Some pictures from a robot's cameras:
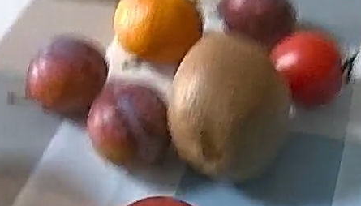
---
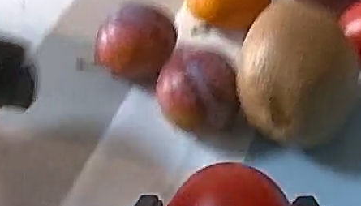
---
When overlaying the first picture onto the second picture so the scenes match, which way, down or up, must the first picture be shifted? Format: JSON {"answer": "up"}
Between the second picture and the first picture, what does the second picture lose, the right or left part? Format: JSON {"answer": "right"}
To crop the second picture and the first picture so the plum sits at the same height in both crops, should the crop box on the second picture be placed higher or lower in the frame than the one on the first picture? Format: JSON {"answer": "higher"}
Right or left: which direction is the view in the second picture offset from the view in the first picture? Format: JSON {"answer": "left"}
